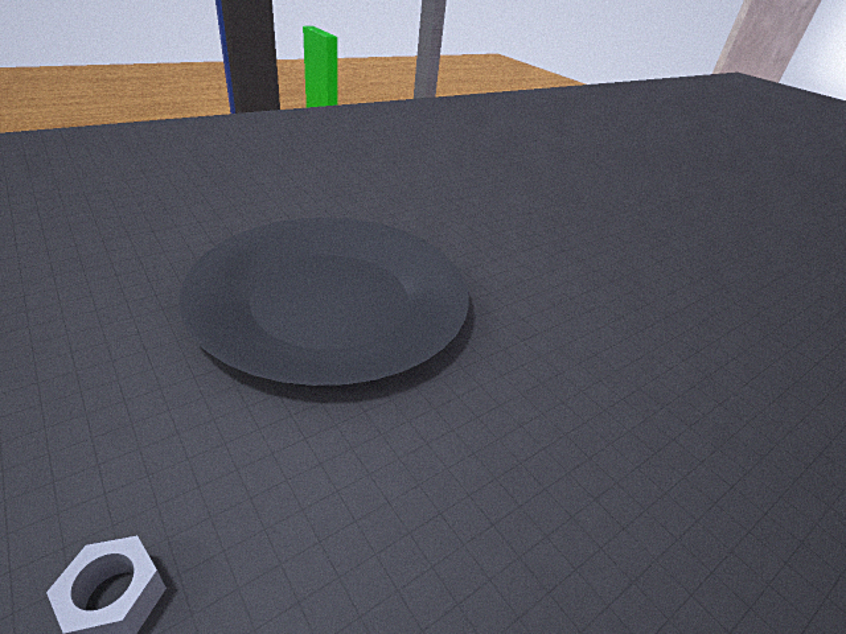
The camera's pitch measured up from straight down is 52°.
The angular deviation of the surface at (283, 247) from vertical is 71°.
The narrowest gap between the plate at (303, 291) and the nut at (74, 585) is 3.8 in.
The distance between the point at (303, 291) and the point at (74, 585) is 8.6 in.
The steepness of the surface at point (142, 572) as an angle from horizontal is 0°.
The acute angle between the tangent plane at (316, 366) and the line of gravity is 75°.
